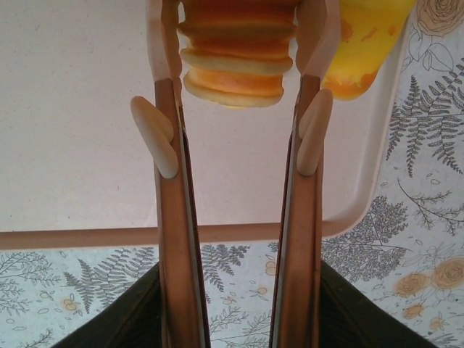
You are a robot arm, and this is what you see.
Ignoring sideways offset, the floral cloth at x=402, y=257 is ahead of the fingertips along the approach axis by 12.4 centimeters.
The lateral shift required before the jaws line up with the floral cloth is 15.1 centimeters right.
